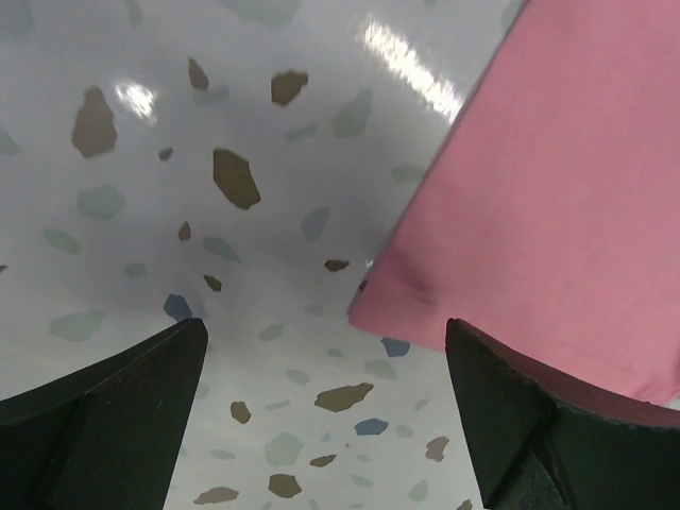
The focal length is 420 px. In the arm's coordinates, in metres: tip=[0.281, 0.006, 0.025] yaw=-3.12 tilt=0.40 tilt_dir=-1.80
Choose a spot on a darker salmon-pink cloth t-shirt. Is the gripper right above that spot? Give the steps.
Darker salmon-pink cloth t-shirt: at (537, 234)
Going straight down, the gripper lands at: (321, 306)
Error right in the image ≈ 0.082 m
Error up in the image ≈ 0.028 m
Image right, in the arm's axes = (cos(yaw), sin(yaw)) = (cos(-3.12), sin(-3.12)) = (-1.000, -0.022)
Image up, in the arm's axes = (-sin(yaw), cos(yaw)) = (0.022, -1.000)
Move = error right * image right + error up * image up = 0.082 * (-1.000, -0.022) + 0.028 * (0.022, -1.000) = (-0.081, -0.030) m
Target = tip + move = (0.281, 0.006) + (-0.081, -0.030) = (0.200, -0.024) m
Distance to move = sqrt((-0.081)^2 + (-0.030)^2) = 0.086 m
Lined up (within 0.02 m)? 0.086 >= 0.02, so no
